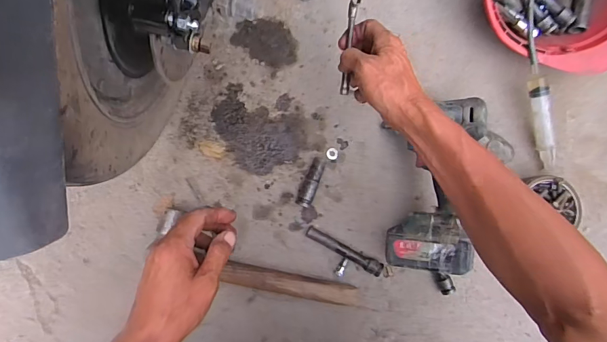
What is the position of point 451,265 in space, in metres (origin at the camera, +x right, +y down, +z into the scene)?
(0.194, 0.124, 0.497)

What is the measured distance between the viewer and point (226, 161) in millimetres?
593

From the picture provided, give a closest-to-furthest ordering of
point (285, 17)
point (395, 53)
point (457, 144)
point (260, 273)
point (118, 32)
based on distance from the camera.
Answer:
1. point (118, 32)
2. point (457, 144)
3. point (395, 53)
4. point (260, 273)
5. point (285, 17)

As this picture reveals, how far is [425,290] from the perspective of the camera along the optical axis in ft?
1.99

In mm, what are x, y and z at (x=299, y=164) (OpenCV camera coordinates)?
(-6, -9, 605)

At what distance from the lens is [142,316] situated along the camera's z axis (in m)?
0.35

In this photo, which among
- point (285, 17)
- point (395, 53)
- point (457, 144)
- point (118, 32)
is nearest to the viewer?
point (118, 32)

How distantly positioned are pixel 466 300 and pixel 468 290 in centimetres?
1.6

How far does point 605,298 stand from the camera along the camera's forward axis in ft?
0.98

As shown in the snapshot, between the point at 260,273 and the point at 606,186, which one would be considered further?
the point at 606,186

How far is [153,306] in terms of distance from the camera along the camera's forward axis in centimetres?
35.0

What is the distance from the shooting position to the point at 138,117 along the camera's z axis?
411 millimetres

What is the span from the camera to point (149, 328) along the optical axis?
1.129 feet

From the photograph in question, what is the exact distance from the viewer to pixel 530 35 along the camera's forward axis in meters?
0.59

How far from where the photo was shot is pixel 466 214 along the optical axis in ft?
1.29

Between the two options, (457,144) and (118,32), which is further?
(457,144)

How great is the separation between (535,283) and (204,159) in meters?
0.46

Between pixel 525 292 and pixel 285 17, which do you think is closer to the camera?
pixel 525 292

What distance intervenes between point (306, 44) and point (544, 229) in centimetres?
43.7

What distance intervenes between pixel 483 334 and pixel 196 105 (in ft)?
1.88

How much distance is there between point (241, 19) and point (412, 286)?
50.2 cm

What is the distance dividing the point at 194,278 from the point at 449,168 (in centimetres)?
27.6

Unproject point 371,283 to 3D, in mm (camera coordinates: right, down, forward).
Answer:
(106, 177, 594)
